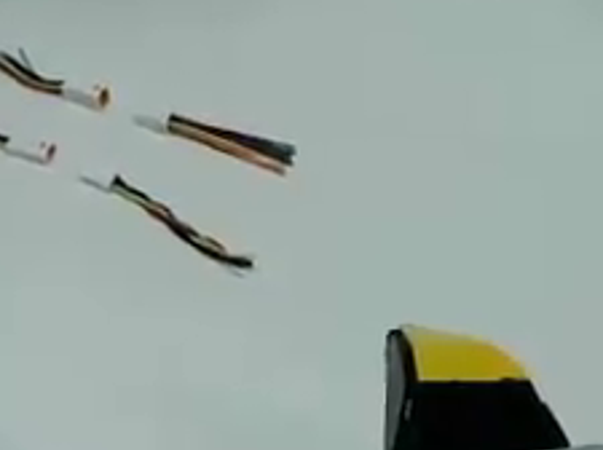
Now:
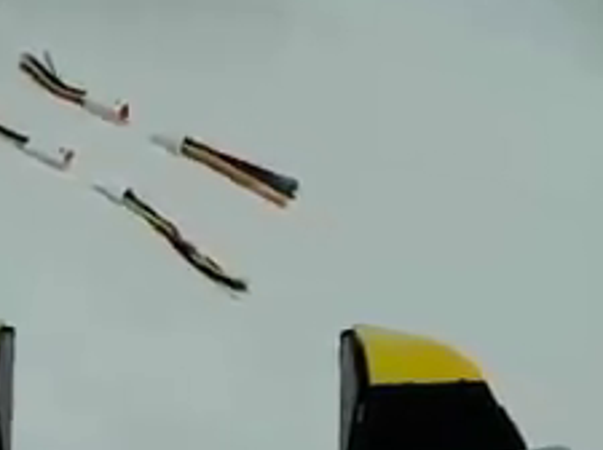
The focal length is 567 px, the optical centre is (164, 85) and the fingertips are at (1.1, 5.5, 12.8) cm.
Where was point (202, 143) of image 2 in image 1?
[189, 119]
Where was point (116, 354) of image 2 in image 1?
[118, 349]
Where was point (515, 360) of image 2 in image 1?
[523, 313]
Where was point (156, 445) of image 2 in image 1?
[170, 441]
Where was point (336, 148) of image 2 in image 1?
[328, 107]
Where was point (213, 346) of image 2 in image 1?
[217, 328]
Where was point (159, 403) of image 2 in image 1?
[169, 396]
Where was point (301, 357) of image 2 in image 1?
[311, 329]
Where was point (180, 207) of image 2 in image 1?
[173, 188]
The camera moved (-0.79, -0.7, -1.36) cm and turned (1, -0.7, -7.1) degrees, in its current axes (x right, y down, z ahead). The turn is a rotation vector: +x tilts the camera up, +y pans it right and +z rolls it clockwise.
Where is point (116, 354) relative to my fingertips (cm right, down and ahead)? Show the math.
Match in image 1: (118, 349)
Lens distortion: large, but it mostly cancels out here
With the camera's turn undone = (118, 349) rotated by (-1, 0.7, 7.1) degrees = (91, 353)
Shift in x = 91 - 116 = -25 px
Pixels from centre = 91 - 164 = -73 px
Depth = (focal length * move right - pixels from centre * move ahead) / shift = (567 * (-0.79) - (-73) * (-1.36)) / (-25) = (-447.93 - 99.28) / (-25) = -547.21 / (-25) = 21.9 cm
Right of the camera ~ -2.0 cm
Down from the camera ~ 11.4 cm
Offset = (right, down, depth) - fingertips = (-2.0, 11.4, 21.9) - (1.1, 5.5, 12.8) = (-3.1, 5.9, 9.1) cm
Would the fingertips close on that exact spot? no
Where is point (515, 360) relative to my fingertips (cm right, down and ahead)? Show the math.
Match in image 1: (523, 313)
Lens distortion: too large to triangulate
Depth by eye ~ 20.0 cm
Right of the camera ~ 16.1 cm
Down from the camera ~ 12.6 cm
Offset = (right, down, depth) - fingertips = (16.1, 12.6, 20.0) - (1.1, 5.5, 12.8) = (15.0, 7.1, 7.2) cm
Would the fingertips close on that exact spot? no
